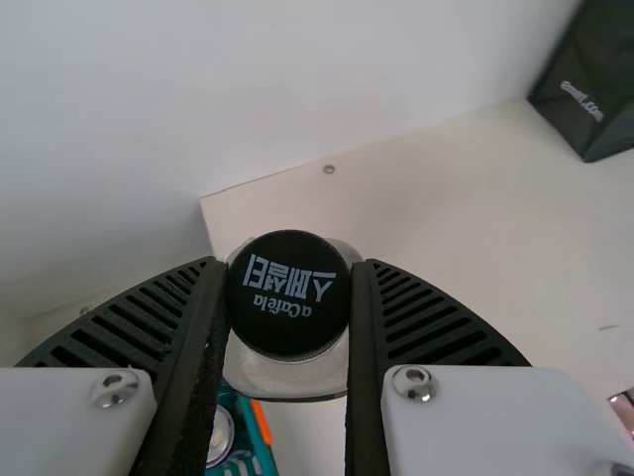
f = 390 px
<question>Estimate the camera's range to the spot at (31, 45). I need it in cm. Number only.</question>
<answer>27.4</answer>
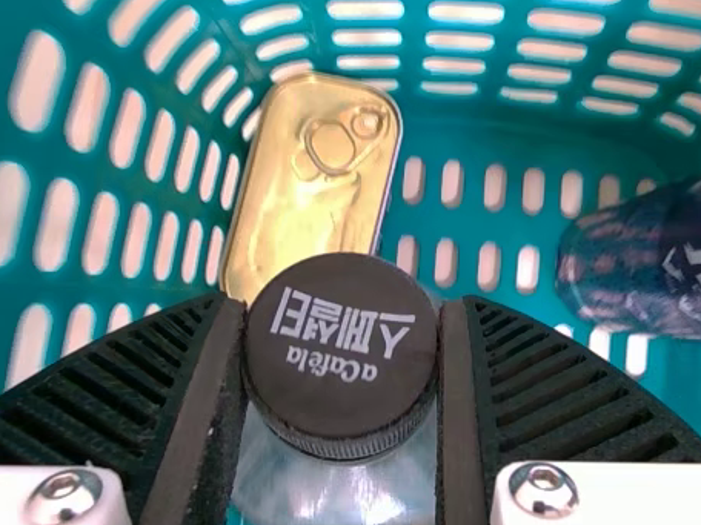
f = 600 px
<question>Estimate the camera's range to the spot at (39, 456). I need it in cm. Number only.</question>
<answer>8.0</answer>
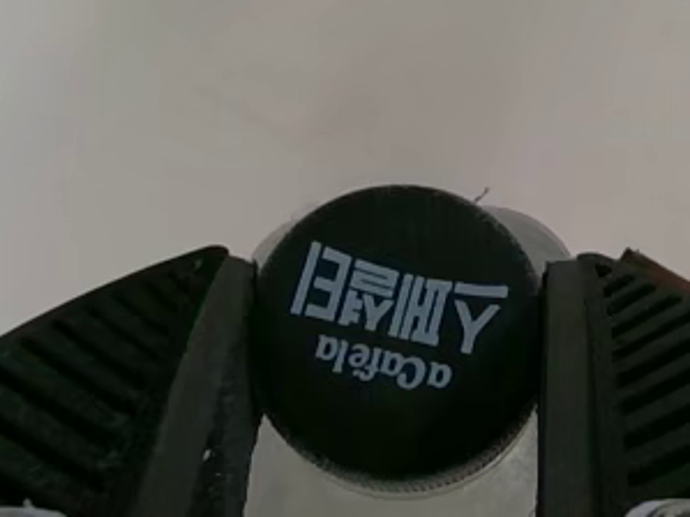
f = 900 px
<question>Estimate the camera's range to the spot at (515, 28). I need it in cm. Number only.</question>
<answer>35.0</answer>
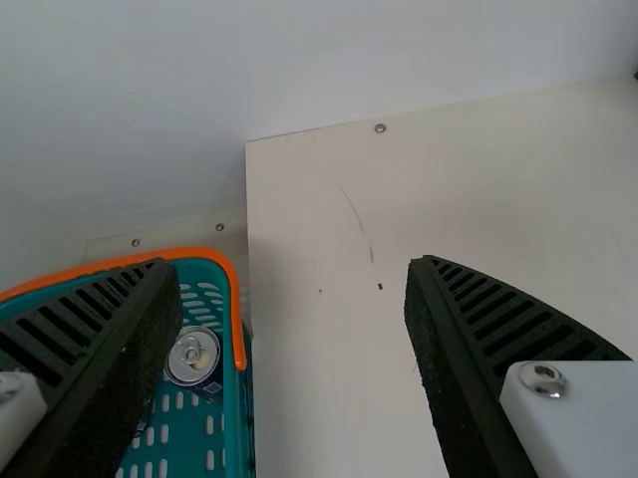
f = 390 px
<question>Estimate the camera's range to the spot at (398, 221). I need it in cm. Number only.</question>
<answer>40.7</answer>
